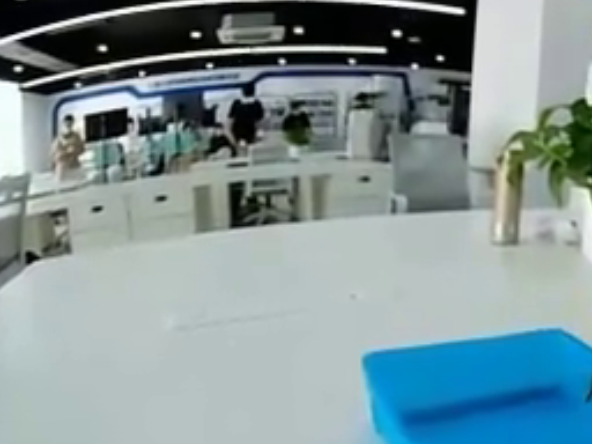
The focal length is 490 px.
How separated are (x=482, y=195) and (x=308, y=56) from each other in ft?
10.960

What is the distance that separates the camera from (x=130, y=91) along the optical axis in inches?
218.67

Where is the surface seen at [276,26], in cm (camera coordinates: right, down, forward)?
(-39.7, -222.1, 537.5)

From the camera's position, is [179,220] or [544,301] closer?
[544,301]

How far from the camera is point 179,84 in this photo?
17.948ft

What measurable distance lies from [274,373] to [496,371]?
0.206 m

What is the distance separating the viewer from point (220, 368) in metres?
0.464

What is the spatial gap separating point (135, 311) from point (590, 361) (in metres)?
0.577

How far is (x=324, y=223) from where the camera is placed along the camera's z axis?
114.3cm

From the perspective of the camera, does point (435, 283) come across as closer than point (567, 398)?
No

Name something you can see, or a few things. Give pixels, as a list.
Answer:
- container (493, 417)

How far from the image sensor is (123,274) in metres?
0.868

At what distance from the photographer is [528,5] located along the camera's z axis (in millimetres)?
2852

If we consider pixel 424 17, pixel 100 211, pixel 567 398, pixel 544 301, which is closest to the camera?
pixel 567 398

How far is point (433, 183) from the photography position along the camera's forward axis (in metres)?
2.681

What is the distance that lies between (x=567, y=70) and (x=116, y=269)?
2980 mm

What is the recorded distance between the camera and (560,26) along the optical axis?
8.904ft

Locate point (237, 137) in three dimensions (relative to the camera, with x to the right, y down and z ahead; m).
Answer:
(-0.688, -0.912, 5.299)
